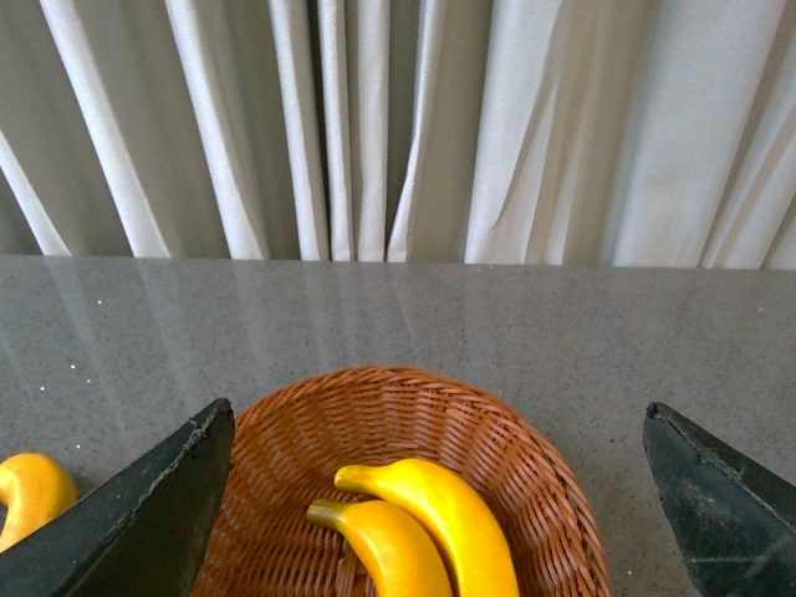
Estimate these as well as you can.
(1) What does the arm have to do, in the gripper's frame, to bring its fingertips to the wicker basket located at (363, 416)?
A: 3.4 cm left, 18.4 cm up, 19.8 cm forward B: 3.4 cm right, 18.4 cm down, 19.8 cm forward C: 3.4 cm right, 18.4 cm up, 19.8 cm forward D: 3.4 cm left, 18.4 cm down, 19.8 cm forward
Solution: D
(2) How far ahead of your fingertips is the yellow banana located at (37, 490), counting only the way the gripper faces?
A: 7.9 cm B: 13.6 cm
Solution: B
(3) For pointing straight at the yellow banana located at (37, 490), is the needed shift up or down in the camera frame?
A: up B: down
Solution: B
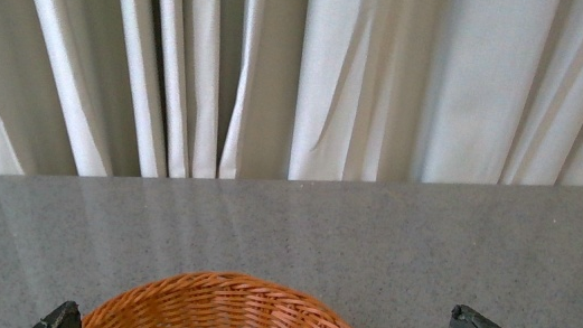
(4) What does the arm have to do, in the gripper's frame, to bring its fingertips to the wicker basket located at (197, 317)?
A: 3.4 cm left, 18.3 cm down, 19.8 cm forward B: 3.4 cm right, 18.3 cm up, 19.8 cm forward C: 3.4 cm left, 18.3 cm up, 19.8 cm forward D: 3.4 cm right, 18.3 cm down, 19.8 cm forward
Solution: A
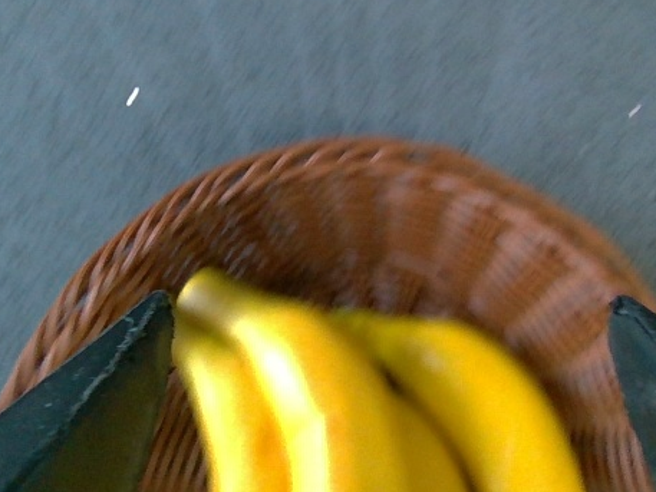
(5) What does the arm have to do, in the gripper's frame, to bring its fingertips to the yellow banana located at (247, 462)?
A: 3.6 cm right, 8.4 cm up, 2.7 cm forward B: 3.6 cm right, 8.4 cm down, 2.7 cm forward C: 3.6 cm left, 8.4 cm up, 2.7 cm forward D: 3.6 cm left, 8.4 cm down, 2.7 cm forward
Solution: D
